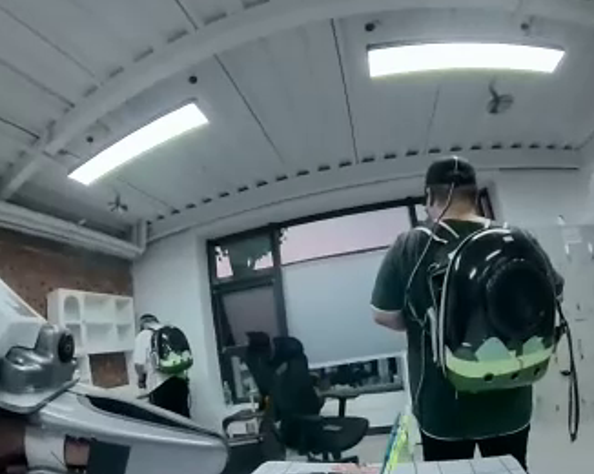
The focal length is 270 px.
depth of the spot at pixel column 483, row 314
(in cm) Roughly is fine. 53 centimeters or so.
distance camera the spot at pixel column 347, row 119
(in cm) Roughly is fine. 253 centimeters.
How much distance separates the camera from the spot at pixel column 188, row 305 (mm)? Its depth is about 3325 millimeters.
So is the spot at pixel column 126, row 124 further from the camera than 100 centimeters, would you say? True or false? true
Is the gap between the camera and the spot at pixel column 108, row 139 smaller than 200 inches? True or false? true
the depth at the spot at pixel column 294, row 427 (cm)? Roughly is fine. It's roughly 147 centimeters from the lens.
